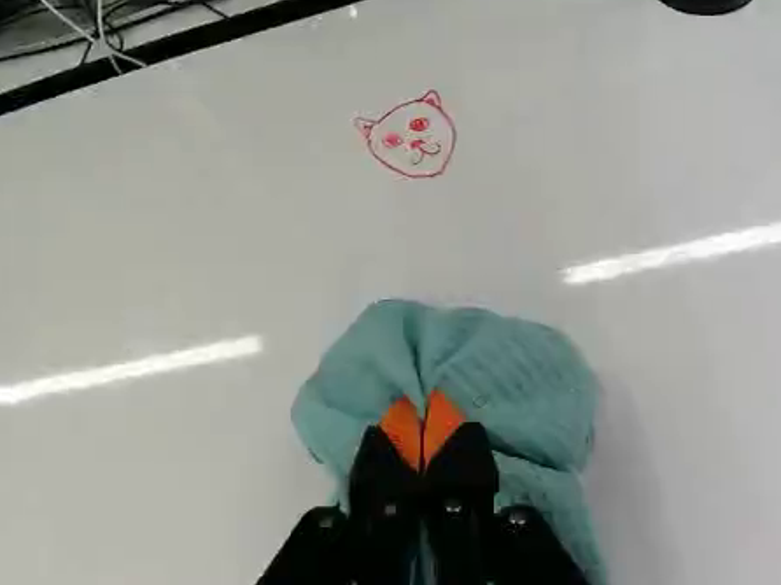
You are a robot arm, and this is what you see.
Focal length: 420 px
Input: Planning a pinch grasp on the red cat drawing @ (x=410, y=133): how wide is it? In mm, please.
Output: 72 mm.
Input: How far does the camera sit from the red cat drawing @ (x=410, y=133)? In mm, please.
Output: 354 mm.
